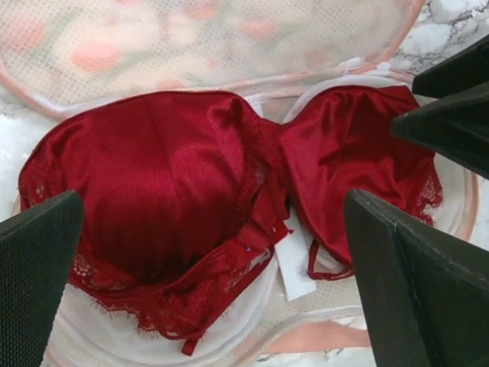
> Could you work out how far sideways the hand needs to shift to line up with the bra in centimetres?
2 to the left
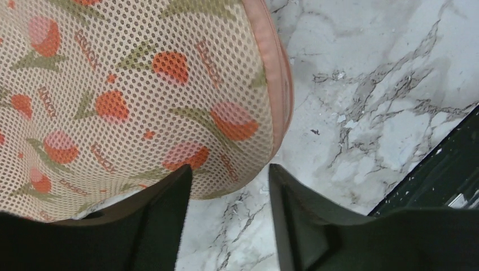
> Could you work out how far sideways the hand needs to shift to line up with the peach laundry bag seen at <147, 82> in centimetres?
4 to the left
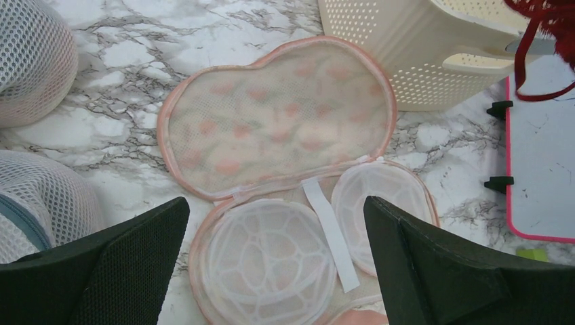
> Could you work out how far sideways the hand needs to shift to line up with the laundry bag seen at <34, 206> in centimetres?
16 to the left
